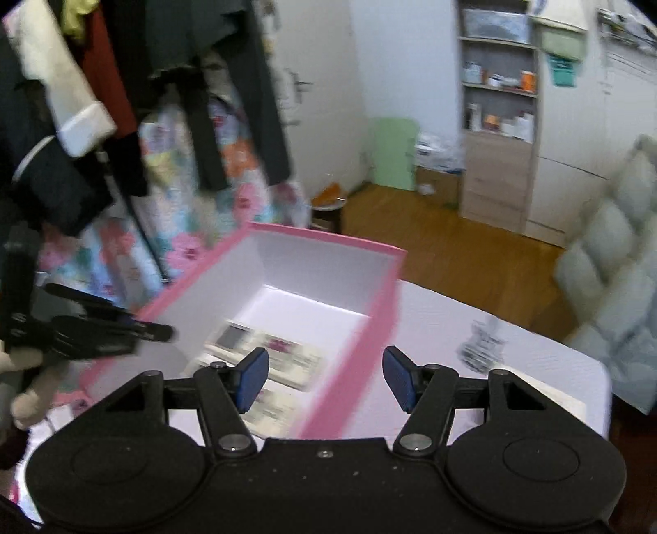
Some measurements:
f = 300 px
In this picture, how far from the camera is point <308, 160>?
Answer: Roughly 186 cm from the viewpoint.
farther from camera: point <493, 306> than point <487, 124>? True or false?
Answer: false
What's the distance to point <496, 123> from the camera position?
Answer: The depth is 150 cm.
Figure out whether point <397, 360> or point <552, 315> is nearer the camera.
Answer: I'd say point <397, 360>.
